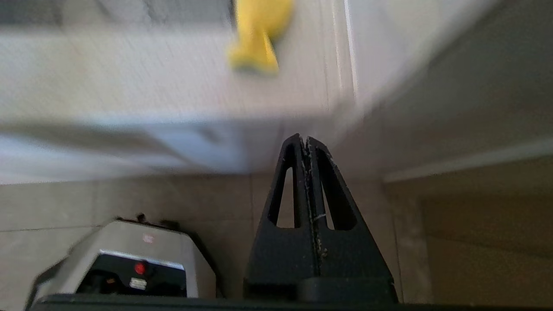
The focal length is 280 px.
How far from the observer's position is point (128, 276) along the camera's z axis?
86.3 cm

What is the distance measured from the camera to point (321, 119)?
13.17 inches

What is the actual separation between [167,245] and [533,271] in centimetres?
111.1

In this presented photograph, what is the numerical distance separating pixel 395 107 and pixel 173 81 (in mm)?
243

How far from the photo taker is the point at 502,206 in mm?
897

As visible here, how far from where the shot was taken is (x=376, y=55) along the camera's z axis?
238 millimetres

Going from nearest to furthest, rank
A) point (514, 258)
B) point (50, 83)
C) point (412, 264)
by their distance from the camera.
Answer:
point (50, 83) → point (514, 258) → point (412, 264)

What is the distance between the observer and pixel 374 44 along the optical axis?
0.241 m

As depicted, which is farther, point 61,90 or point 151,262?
point 151,262

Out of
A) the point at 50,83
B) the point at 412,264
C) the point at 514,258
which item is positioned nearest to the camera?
the point at 50,83

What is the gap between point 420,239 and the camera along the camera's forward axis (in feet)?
4.281

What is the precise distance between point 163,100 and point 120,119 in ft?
0.169

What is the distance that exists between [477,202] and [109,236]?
1.290 m

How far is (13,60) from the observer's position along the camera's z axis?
30.8 centimetres

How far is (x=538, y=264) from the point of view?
2.584 feet

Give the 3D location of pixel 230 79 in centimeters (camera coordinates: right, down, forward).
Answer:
(-5.6, -9.1, 32.5)

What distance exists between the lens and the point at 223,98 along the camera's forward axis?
0.321 metres

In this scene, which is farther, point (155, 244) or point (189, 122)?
point (155, 244)

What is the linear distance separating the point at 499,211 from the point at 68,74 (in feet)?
3.854

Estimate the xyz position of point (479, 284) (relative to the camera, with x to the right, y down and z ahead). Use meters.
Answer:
(0.733, 0.469, 1.000)

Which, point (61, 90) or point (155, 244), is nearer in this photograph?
point (61, 90)

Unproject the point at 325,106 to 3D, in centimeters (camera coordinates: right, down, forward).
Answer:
(5.4, -5.8, 32.3)

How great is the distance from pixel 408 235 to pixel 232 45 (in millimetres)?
1297
